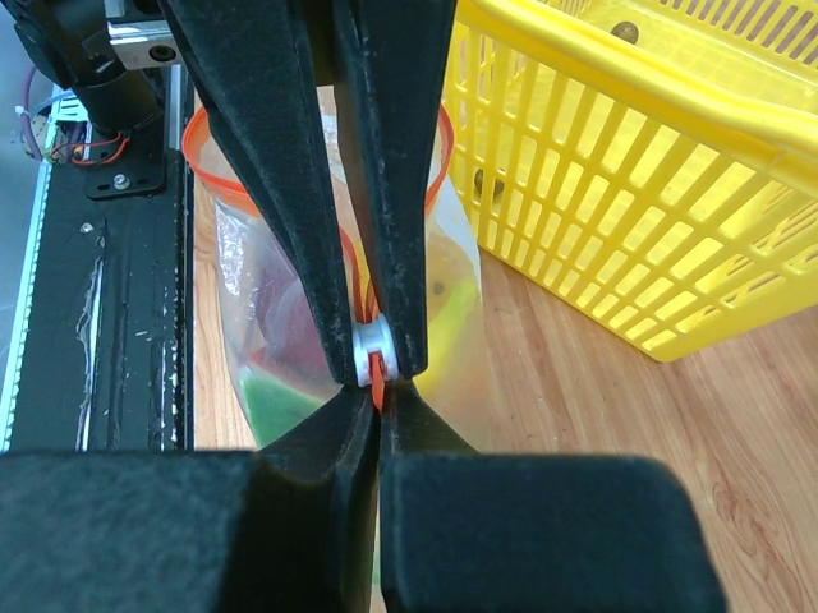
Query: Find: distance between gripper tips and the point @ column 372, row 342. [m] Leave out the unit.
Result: 0.043
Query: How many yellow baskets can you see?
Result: One
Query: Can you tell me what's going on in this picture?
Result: A black gripper pinches a small white piece with an orange cord through it, in front of a clear bag of colourful items and a yellow plastic basket on a wood-grain surface.
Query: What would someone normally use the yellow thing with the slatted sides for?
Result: Holding or carrying things
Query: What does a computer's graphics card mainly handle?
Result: Rendering images and video
